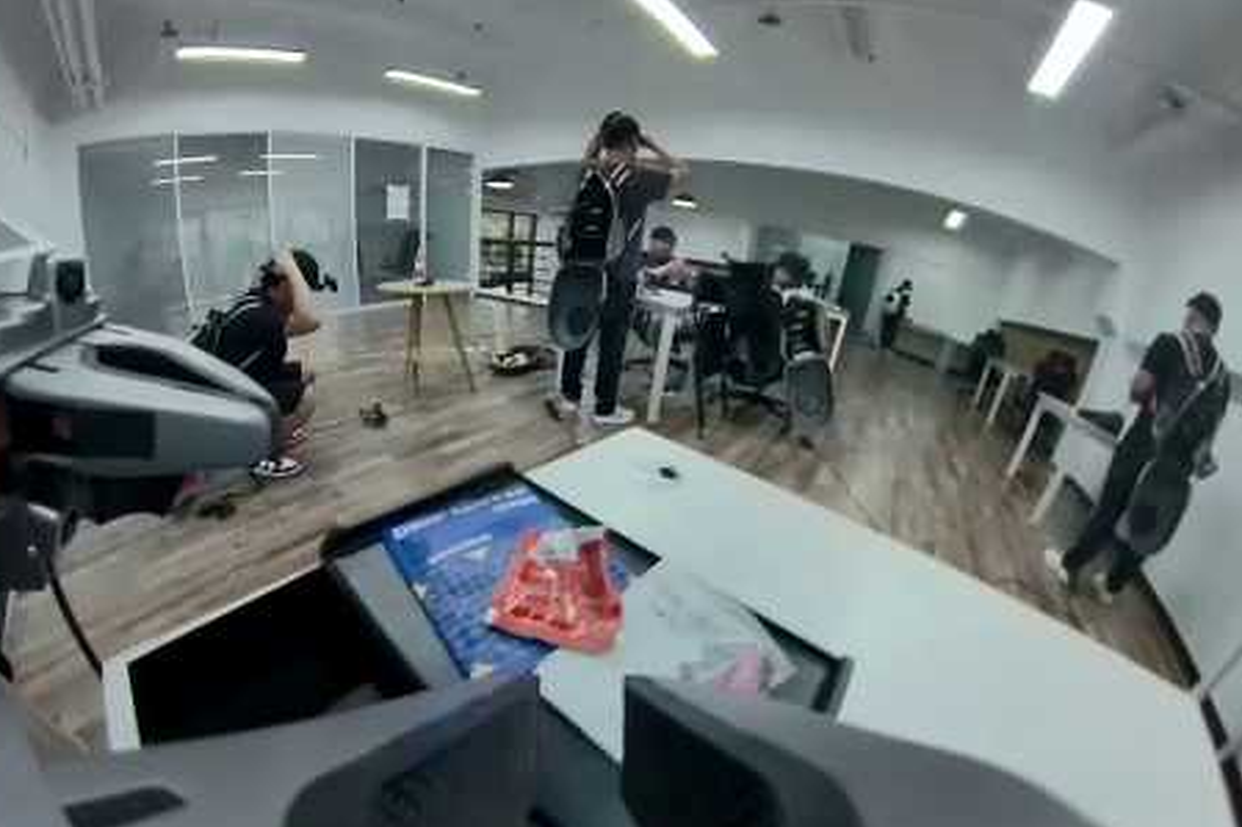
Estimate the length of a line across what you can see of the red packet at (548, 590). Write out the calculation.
Real span ~ 5.7 cm
Edges: (496, 590), (621, 590)
Span in pixels = 621 - 496 = 125 px
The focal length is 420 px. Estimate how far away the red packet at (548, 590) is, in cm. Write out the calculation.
Distance = focal length * real span / span in pixels = 420 * 5.7 / 125 = 19.2 cm
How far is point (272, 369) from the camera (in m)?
1.475
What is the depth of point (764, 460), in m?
2.226
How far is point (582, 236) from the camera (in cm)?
191.6
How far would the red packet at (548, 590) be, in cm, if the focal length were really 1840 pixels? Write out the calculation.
Distance = focal length * real span / span in pixels = 1840 * 5.7 / 125 = 83.9 cm
